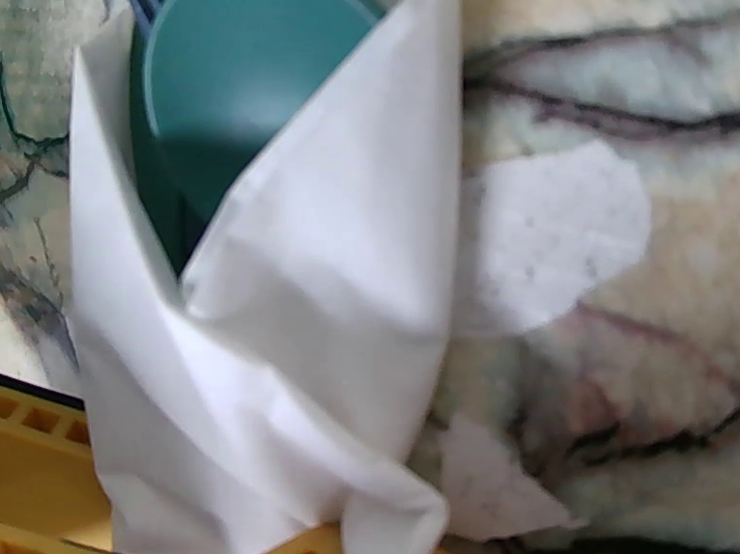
aligned with the spoon at (245, 59) within 40 millimeters?

no

How far does the paper napkin at (303, 263) sit to either side of the jaws?

9 millimeters left

Tell me whether the paper napkin at (303, 263) is above or below the gripper axis in the wrist view, and how far.

42 millimeters up

Tell me whether the jaws would still fall short of the spoon at (245, 59) once pushed 8 millimeters along their axis.

yes

Tell me how far into the scene the paper napkin at (303, 263) sits, measured from the camera.

about 76 millimeters

